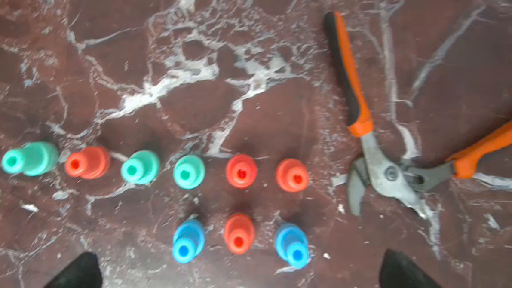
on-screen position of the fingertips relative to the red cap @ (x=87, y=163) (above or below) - Below.
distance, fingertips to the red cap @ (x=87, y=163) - 18 centimeters.
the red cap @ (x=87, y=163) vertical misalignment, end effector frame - Down by 5 centimeters.
